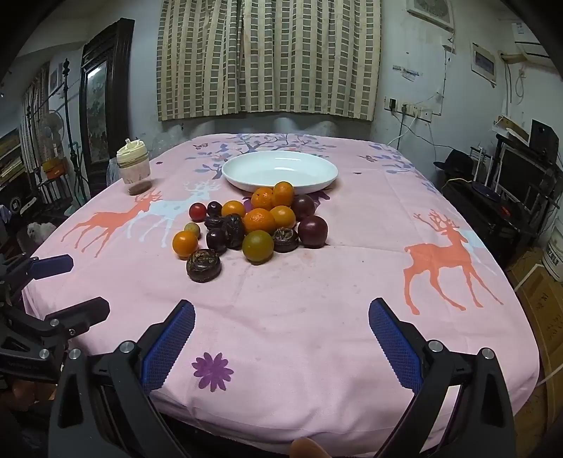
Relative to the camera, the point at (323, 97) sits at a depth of 106.4 cm.
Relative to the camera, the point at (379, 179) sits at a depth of 49.6 cm.
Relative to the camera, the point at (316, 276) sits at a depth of 24.4 cm.
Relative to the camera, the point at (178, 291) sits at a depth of 22.1 cm.
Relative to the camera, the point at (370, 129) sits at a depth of 115.3 cm.
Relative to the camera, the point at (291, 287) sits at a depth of 22.9 cm.
